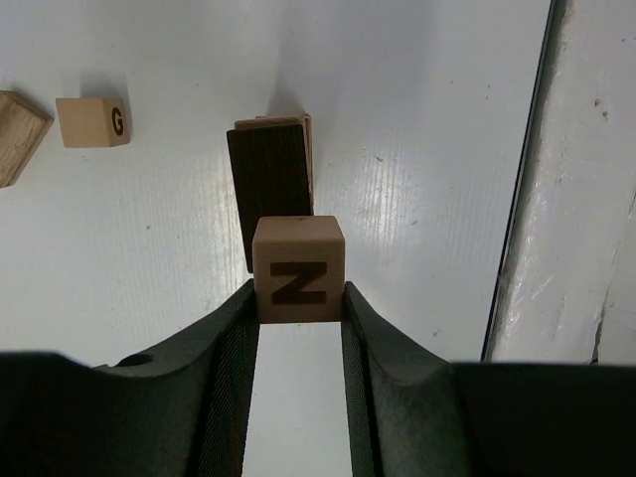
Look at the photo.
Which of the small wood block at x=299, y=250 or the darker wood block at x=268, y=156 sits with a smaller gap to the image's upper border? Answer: the darker wood block
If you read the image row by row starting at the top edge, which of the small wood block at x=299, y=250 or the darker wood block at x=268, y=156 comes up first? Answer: the darker wood block
